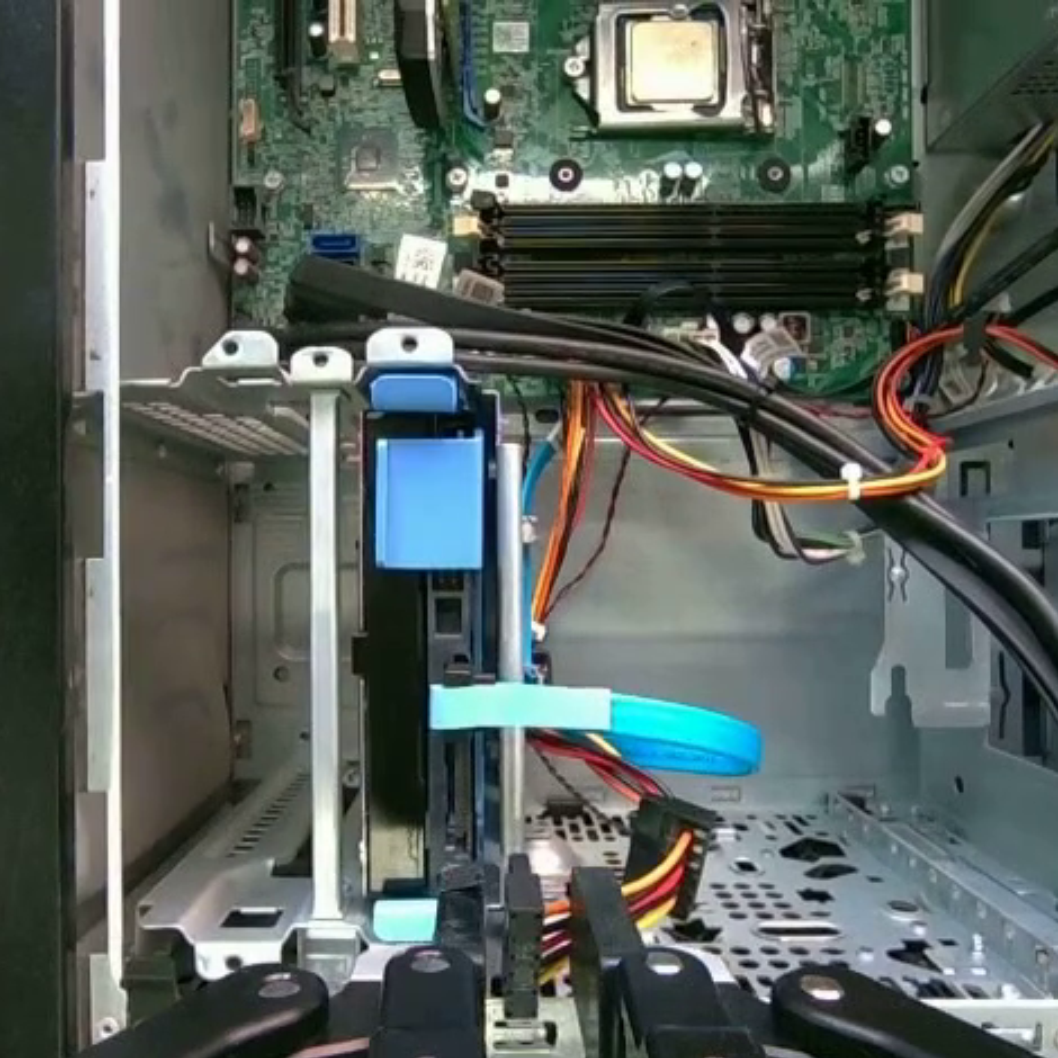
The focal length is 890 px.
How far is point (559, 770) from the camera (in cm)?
32.4
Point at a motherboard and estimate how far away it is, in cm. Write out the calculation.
Position in the image: (674, 167)
Edge pixels: (235, 198), (915, 198)
Apparent span = 915 - 235 = 680 px
Real span ≈ 24.1 cm
Depth = focal length · real span / apparent span = 890 · 24.1 / 680 = 31.5 cm
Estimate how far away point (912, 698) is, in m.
0.27
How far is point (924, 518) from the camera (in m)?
0.23
